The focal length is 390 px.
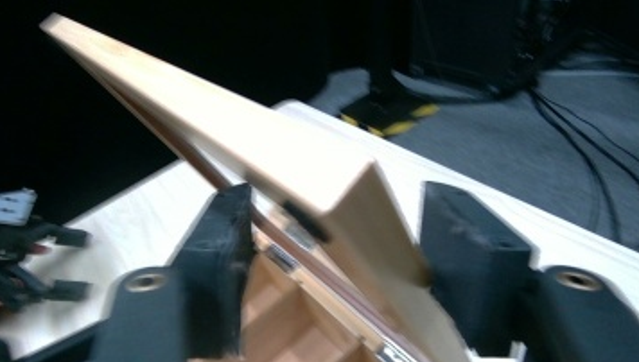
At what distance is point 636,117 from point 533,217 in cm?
138.1

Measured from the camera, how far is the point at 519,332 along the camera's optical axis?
72mm

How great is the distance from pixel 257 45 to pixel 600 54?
1.543m

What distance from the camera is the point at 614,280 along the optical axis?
34.5 cm

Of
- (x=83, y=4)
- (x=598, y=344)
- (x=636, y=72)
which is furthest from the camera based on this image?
(x=636, y=72)

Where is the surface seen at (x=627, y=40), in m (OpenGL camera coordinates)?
(1.294, 0.593, -1.692)

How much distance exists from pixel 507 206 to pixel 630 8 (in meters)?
1.779

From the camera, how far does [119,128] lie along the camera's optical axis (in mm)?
1048

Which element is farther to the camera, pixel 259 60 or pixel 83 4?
pixel 259 60

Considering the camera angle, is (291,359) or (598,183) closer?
(291,359)

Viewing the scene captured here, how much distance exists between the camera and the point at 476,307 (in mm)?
74

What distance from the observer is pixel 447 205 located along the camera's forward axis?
87 mm

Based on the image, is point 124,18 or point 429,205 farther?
point 124,18

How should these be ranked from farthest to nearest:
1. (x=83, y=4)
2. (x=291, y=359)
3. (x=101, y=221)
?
(x=83, y=4)
(x=101, y=221)
(x=291, y=359)

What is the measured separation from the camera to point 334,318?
0.943 ft

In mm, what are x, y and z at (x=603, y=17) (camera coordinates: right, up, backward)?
(1269, 734, -1792)

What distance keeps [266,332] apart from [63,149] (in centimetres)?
90.4

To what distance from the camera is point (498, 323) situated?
7.4 centimetres

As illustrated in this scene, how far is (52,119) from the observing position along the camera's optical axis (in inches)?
36.08

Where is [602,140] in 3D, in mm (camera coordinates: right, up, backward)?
(966, 138, -1367)

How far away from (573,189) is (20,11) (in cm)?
153.0

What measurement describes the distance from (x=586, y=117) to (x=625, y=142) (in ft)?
0.579

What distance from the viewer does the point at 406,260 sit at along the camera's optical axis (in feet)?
0.252
